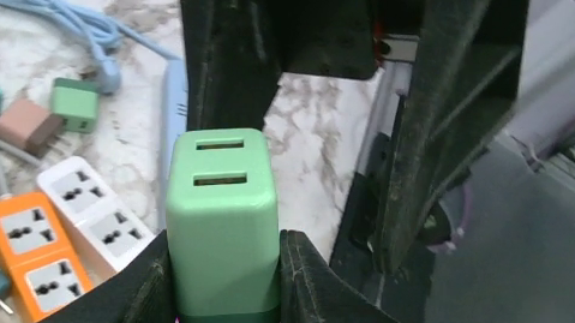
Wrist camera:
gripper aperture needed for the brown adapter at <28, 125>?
Approximately 5 cm.

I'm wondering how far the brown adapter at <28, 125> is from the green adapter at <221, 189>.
Approximately 39 cm.

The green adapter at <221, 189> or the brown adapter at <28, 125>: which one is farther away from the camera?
The brown adapter.

